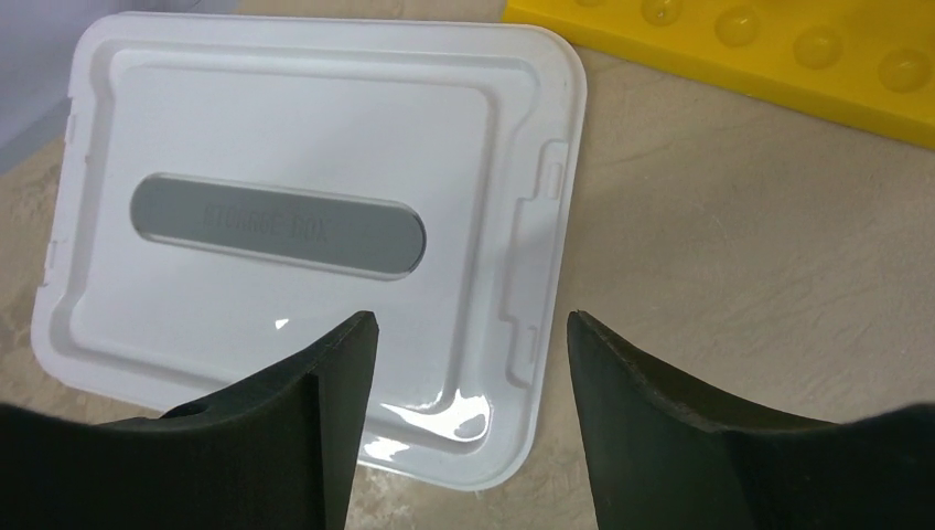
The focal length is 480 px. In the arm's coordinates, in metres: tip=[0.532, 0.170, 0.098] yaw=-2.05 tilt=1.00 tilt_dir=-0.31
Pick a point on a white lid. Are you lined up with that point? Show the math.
White lid: pixel (410, 118)
Going straight down, the gripper lands at: (511, 318)
Offset right in the picture ≈ -0.045 m
Offset up in the picture ≈ 0.094 m
Picture right, in the arm's axes = (cos(yaw), sin(yaw)) = (cos(-2.05), sin(-2.05)) = (-0.461, -0.887)
Picture up, in the arm's axes = (-sin(yaw), cos(yaw)) = (0.887, -0.461)
Move = offset right × picture right + offset up × picture up = -0.045 × (-0.461, -0.887) + 0.094 × (0.887, -0.461) = (0.104, -0.003) m
New position = tip + move = (0.532, 0.170) + (0.104, -0.003) = (0.636, 0.167) m
Length of the move = √(0.104² + (-0.003)²) = 0.104 m
Lined up (within 0.02 m)? 0.104 ≥ 0.02, so no
